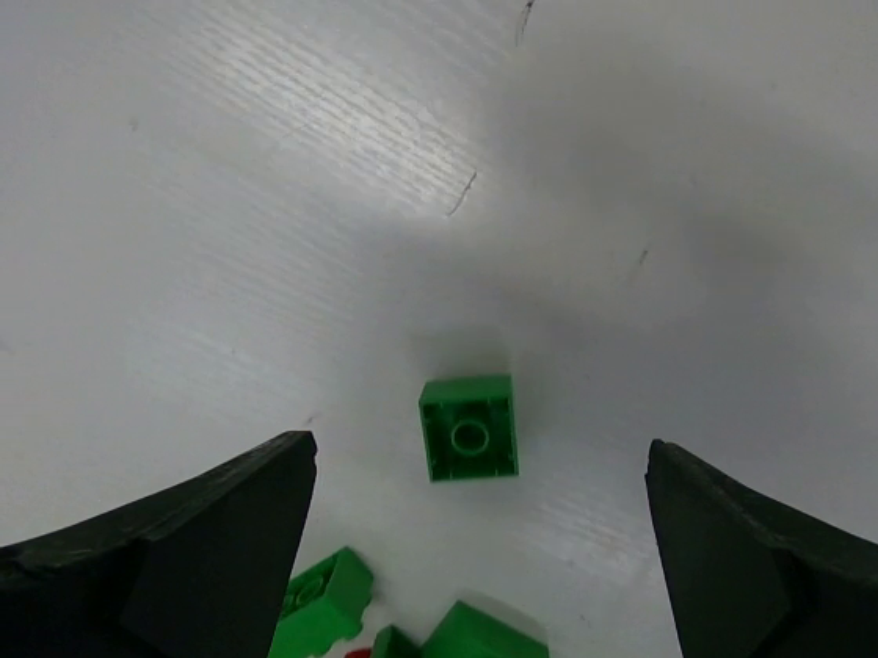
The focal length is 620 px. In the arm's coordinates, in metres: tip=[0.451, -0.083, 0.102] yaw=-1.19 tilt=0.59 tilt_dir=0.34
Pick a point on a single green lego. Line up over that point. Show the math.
Single green lego: at (468, 426)
Going straight down, the gripper lands at: (479, 374)
Error right in the image: about -0.004 m
Error up in the image: about -0.018 m
Image right, in the arm's axes = (cos(yaw), sin(yaw)) = (cos(-1.19), sin(-1.19)) = (0.372, -0.928)
Image up, in the arm's axes = (-sin(yaw), cos(yaw)) = (0.928, 0.372)
Move = error right * image right + error up * image up = -0.004 * (0.372, -0.928) + (-0.018) * (0.928, 0.372) = (-0.018, -0.003) m
Goal = tip + move = (0.451, -0.083) + (-0.018, -0.003) = (0.433, -0.086) m
Distance to move = sqrt((-0.018)^2 + (-0.003)^2) = 0.018 m
Lined up before the move (within 0.02 m)? 0.018 < 0.02, so yes
